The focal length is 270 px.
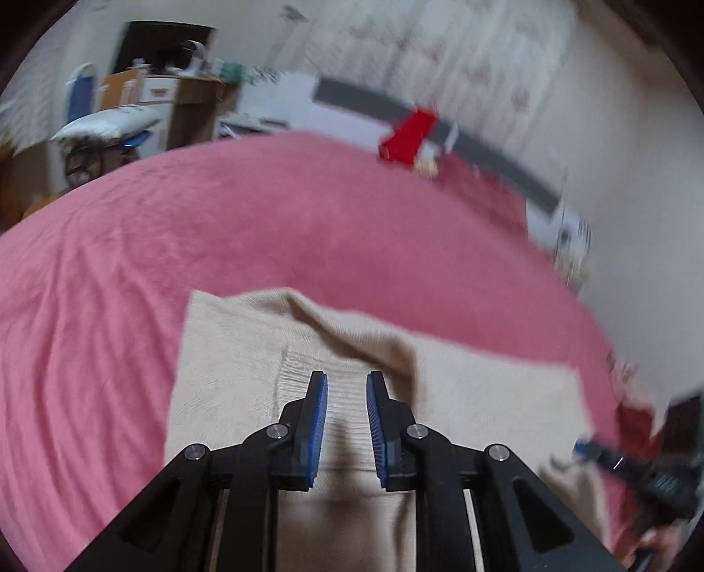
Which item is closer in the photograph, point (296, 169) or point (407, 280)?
point (407, 280)

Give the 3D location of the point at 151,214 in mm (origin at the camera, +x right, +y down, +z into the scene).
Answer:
(-299, -138, 314)

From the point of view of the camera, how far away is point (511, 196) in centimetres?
143.5

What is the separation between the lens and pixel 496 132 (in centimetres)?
131.9

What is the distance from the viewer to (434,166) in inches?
57.22

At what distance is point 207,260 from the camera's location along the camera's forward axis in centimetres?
28.6

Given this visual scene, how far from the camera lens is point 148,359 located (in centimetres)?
17.0

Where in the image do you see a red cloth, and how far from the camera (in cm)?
(409, 137), 142.6 cm

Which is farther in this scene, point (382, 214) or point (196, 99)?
point (196, 99)

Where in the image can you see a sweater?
(246, 366)

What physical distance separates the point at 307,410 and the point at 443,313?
1.058 feet

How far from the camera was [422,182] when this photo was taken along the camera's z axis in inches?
48.00

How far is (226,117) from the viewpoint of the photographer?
1431 millimetres

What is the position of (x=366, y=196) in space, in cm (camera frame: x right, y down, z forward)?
(4.9, -28.8, 67.2)

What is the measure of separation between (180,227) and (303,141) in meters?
1.020

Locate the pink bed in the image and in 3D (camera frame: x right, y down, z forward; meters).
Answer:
[220, 229], at (-0.181, -0.108, 0.344)

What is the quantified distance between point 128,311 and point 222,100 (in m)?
2.247

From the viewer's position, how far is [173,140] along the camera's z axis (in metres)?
1.446

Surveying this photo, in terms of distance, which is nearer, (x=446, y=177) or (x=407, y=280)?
(x=407, y=280)

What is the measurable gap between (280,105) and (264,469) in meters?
2.113
